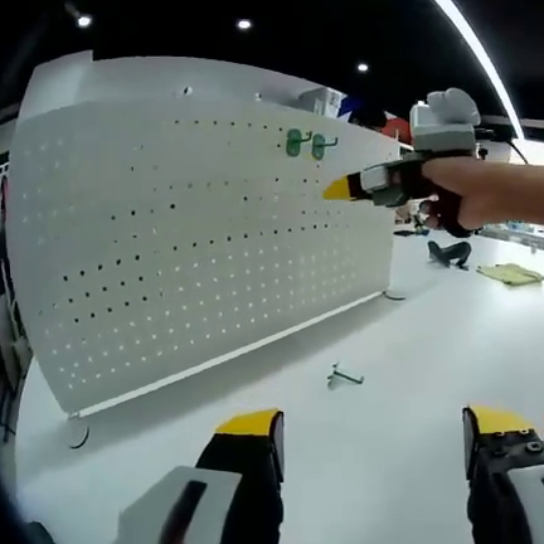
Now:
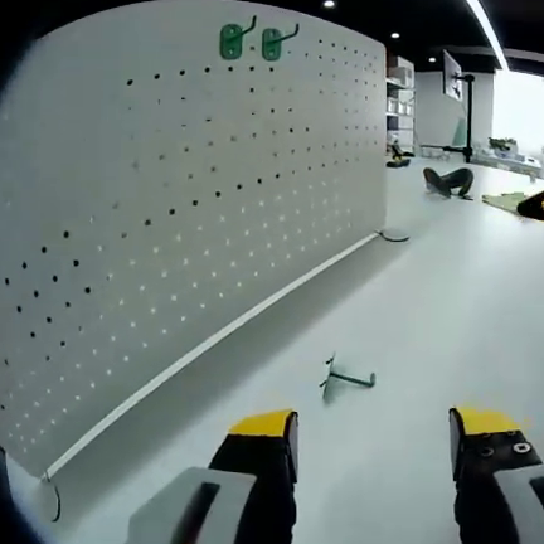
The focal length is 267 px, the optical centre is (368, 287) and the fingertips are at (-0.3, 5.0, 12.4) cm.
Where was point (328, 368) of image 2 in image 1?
[333, 369]
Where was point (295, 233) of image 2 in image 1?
[316, 282]
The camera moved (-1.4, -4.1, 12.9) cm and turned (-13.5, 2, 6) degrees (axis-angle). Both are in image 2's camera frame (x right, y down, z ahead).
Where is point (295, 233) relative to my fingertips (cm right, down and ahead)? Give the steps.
In image 1: (316, 282)
Lens distortion: too large to triangulate
Depth by eye ≈ 32.7 cm
Right of the camera ≈ -9.4 cm
Down from the camera ≈ -6.8 cm
From the fingertips = (right, down, depth) − fingertips = (-9.4, -6.8, 32.7) − (-0.3, 5.0, 12.4) = (-9.1, -11.8, 20.3) cm
If I closed now, would that point be between the fingertips? no
